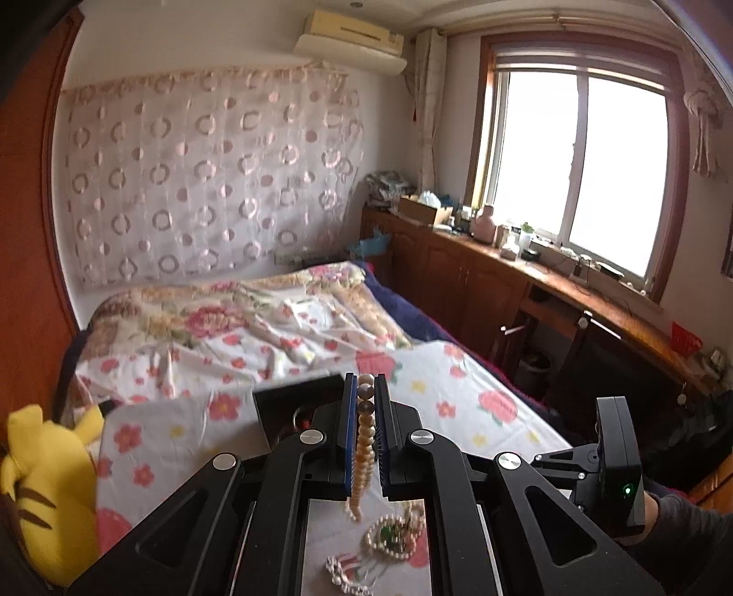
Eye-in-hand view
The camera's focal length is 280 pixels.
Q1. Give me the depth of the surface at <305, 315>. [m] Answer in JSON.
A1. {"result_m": 1.14}

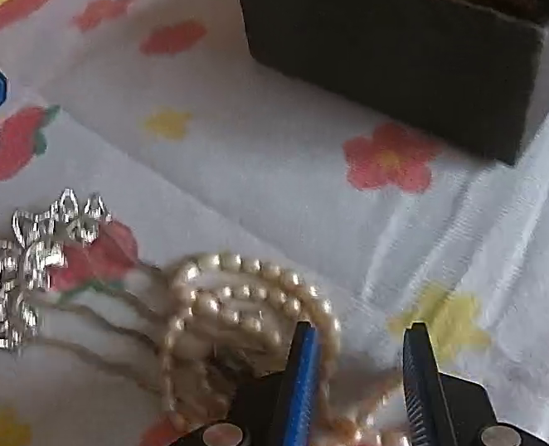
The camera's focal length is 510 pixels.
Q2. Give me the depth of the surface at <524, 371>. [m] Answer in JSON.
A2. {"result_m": 0.12}

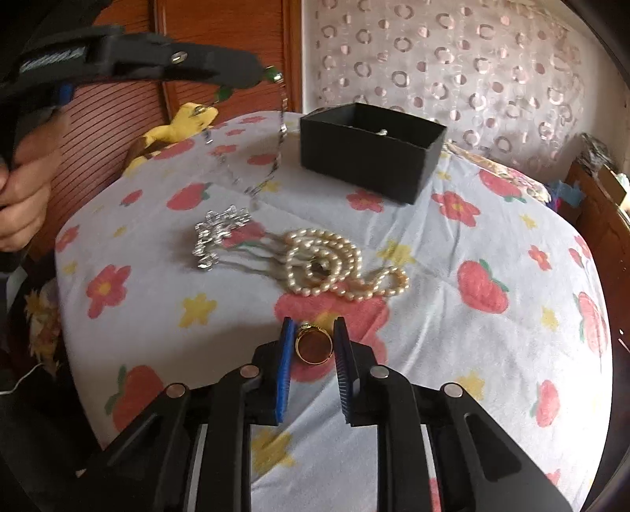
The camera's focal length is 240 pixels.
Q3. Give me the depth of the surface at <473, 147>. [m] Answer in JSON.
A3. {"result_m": 1.48}

